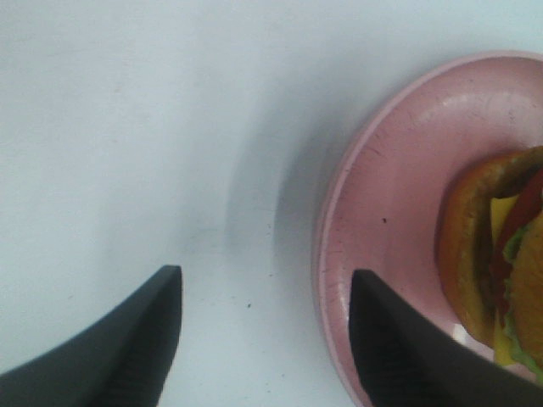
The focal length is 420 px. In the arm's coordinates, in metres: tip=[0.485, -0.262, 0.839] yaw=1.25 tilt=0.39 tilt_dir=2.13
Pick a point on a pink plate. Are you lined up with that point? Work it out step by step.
Pink plate: pixel (382, 195)
Spot straight below the gripper: (227, 246)
Error right in the picture ≈ 0.073 m
Error up in the picture ≈ 0.022 m
Picture right, in the arm's axes = (cos(yaw), sin(yaw)) = (cos(1.25), sin(1.25)) = (0.315, 0.949)
Picture up, in the arm's axes = (-sin(yaw), cos(yaw)) = (-0.949, 0.315)
Move = error right × picture right + error up × picture up = 0.073 × (0.315, 0.949) + 0.022 × (-0.949, 0.315) = (0.002, 0.076) m
Target = tip + move = (0.485, -0.262) + (0.002, 0.076) = (0.487, -0.186) m
Distance to move = √(0.002² + 0.076²) = 0.076 m
Lined up (within 0.02 m)? 0.076 ≥ 0.02, so no
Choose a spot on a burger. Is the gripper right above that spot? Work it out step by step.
Burger: pixel (501, 264)
Spot straight below the gripper: (227, 246)
Error right in the picture ≈ 0.107 m
Error up in the picture ≈ -0.004 m
Picture right, in the arm's axes = (cos(yaw), sin(yaw)) = (cos(1.25), sin(1.25)) = (0.315, 0.949)
Picture up, in the arm's axes = (-sin(yaw), cos(yaw)) = (-0.949, 0.315)
Move = error right × picture right + error up × picture up = 0.107 × (0.315, 0.949) + (-0.004) × (-0.949, 0.315) = (0.038, 0.100) m
Target = tip + move = (0.485, -0.262) + (0.038, 0.100) = (0.523, -0.162) m
Distance to move = √(0.038² + 0.100²) = 0.107 m
Lined up (within 0.02 m)? 0.107 ≥ 0.02, so no
